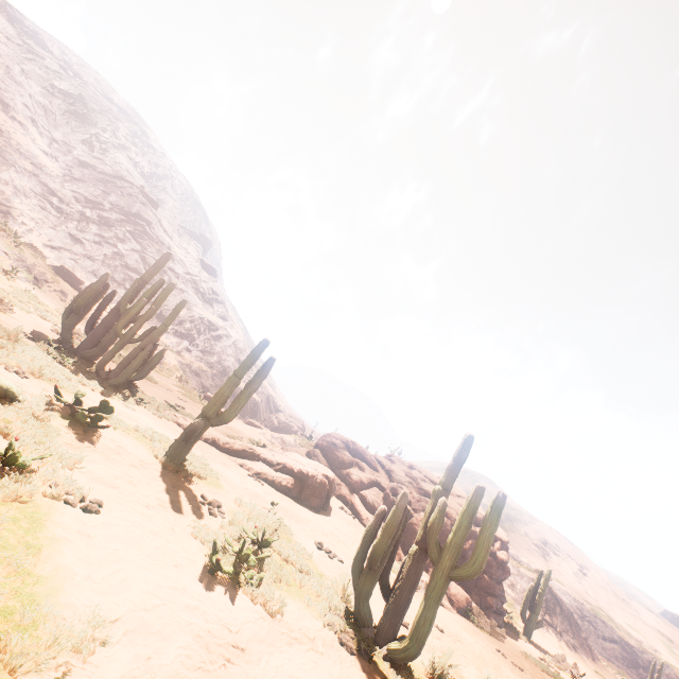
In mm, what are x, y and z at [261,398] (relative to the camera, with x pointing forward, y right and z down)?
(50312, -11556, 8726)

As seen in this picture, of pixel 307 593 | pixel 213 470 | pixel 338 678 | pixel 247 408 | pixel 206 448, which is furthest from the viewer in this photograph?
pixel 247 408

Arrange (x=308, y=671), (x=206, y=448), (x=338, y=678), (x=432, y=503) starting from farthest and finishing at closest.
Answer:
(x=206, y=448) → (x=432, y=503) → (x=338, y=678) → (x=308, y=671)

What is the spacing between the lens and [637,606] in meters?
60.7

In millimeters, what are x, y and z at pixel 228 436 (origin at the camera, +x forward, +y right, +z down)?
(18000, -5878, 5147)

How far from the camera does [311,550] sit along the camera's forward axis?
820 cm

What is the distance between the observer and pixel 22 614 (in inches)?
93.0

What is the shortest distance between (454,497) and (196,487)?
17.8m

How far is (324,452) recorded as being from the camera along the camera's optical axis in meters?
20.0

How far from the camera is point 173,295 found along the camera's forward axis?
46.5m

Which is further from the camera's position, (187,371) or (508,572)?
(187,371)

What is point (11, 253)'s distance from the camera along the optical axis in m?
21.3

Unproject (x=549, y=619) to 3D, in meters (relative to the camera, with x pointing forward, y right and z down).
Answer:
(24.56, 15.16, 20.23)

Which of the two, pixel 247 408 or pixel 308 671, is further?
pixel 247 408

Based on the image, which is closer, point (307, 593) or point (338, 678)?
point (338, 678)

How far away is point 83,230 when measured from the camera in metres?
40.3

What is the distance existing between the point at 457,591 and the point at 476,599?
2.84 m

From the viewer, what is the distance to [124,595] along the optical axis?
314 cm

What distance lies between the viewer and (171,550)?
440cm

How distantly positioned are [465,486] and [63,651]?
8065 centimetres

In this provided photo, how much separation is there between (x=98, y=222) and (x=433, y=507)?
52360mm

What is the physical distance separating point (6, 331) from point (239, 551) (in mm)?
9866

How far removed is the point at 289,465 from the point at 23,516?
1092 cm
